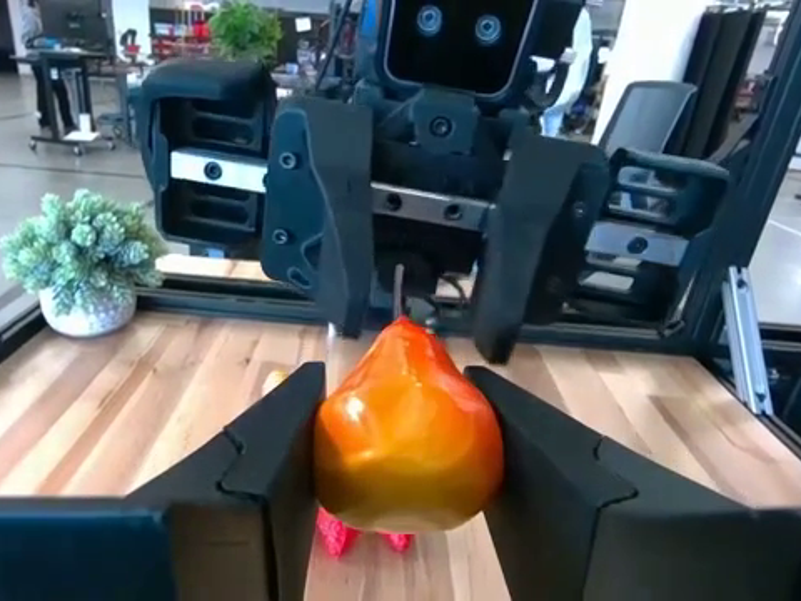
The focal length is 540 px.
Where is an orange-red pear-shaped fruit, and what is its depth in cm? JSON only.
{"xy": [406, 434], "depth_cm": 8.2}
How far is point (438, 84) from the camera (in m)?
0.18
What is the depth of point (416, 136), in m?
0.18
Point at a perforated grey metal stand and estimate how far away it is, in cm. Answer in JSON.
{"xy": [736, 291], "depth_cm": 57.2}
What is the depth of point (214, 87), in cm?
16.6
